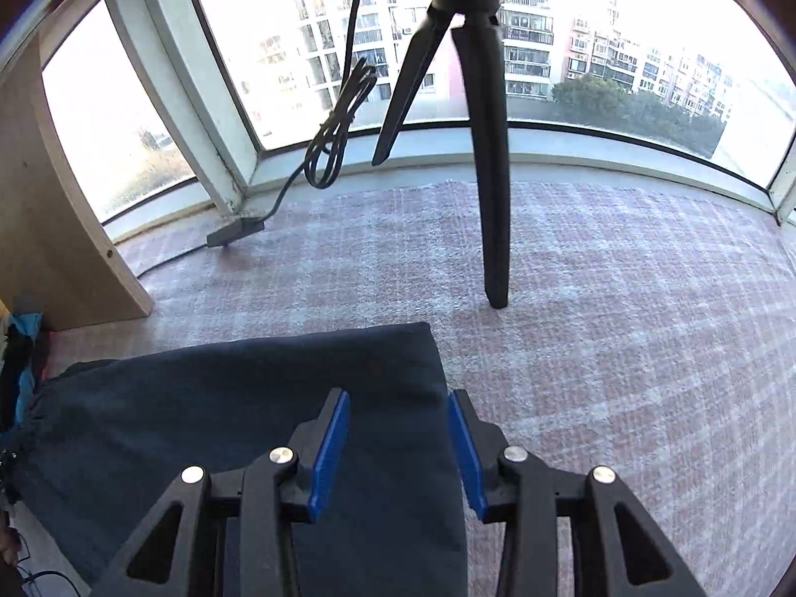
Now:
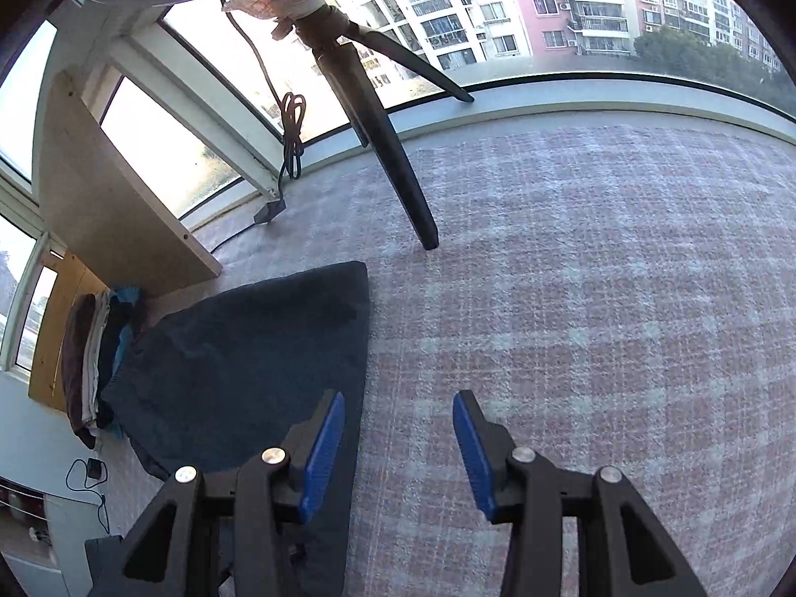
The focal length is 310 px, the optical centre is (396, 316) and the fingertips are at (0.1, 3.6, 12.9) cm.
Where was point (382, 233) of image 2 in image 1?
[426, 282]
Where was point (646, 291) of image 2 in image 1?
[648, 359]
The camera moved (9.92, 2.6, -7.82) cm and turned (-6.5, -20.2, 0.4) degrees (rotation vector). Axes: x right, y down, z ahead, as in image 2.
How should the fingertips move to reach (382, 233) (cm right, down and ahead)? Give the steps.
In image 1: (426, 282)
Lens distortion: small
With the camera's turn undone = (426, 282) rotated by (6.5, 20.2, -0.4) degrees = (547, 239)
Parallax in x = 547 - 382 = 165 px
Pixels from centre = 547 - 396 = 151 px
Depth = (focal length · move right - pixels from centre · move ahead) / parallax = (310 · 9.92 - 151 · (-7.82)) / 165 = (3075.2 - (-1180.82)) / 165 = 4256.02 / 165 = 25.8 cm
Right of the camera ≈ -1.3 cm
Down from the camera ≈ -7.1 cm
From the fingertips = (right, down, depth) - fingertips = (-1.3, -7.1, 25.8) - (0.1, 3.6, 12.9) = (-1.4, -10.7, 12.9) cm
Would closing now pinch that exact spot? no
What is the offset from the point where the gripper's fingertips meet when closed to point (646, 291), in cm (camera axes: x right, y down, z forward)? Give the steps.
In image 1: (648, 359)
Lens distortion: too large to triangulate
Estimated depth ≈ 14.5 cm
Right of the camera ≈ 15.5 cm
Down from the camera ≈ -1.6 cm
From the fingertips = (right, down, depth) - fingertips = (15.5, -1.6, 14.5) - (0.1, 3.6, 12.9) = (15.4, -5.2, 1.6) cm
Would closing now pinch that exact spot? no
